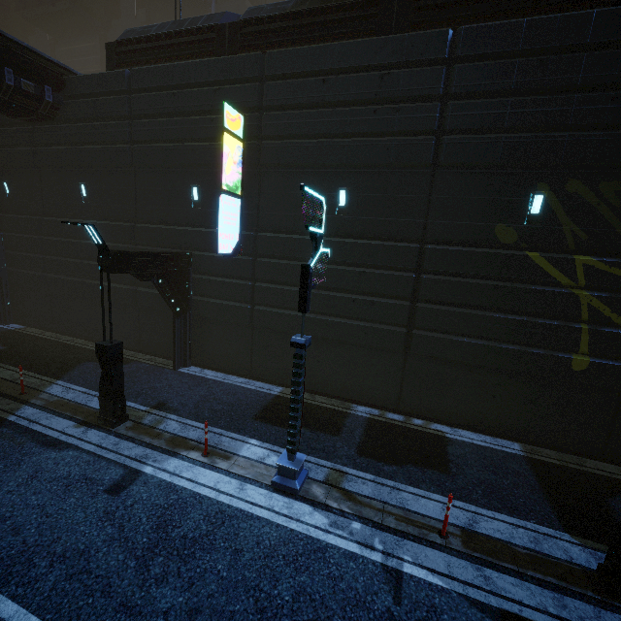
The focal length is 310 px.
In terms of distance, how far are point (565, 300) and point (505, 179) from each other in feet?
12.7

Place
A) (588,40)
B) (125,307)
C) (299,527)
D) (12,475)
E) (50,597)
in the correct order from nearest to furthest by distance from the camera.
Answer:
(50,597) < (299,527) < (12,475) < (588,40) < (125,307)

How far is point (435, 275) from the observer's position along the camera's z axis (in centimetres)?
1007

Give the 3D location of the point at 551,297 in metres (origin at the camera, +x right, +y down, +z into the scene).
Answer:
(6.96, -0.38, 8.96)

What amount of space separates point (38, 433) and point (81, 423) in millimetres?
937

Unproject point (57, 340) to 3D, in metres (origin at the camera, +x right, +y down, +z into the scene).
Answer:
(-12.61, 1.48, 15.48)

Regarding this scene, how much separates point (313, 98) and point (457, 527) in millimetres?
12510

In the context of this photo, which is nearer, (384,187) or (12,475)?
(12,475)

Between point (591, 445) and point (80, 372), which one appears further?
point (80, 372)

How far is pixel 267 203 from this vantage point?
1156cm

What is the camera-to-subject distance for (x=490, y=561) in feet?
19.3

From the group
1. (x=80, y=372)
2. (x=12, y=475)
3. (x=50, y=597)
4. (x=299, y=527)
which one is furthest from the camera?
(x=80, y=372)

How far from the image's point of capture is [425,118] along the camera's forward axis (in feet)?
30.4

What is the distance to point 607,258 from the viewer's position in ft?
27.7

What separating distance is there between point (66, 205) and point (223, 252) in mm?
10087

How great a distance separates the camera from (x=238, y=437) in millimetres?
8992

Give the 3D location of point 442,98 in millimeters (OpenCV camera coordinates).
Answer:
(4012, -6423, 9406)

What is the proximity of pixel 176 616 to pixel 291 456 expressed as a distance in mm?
3253

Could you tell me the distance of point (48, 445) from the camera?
7.98m

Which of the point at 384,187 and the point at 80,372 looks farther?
the point at 80,372

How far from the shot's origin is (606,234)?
27.9ft

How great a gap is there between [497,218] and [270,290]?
7824 millimetres

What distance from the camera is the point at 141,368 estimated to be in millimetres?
13055
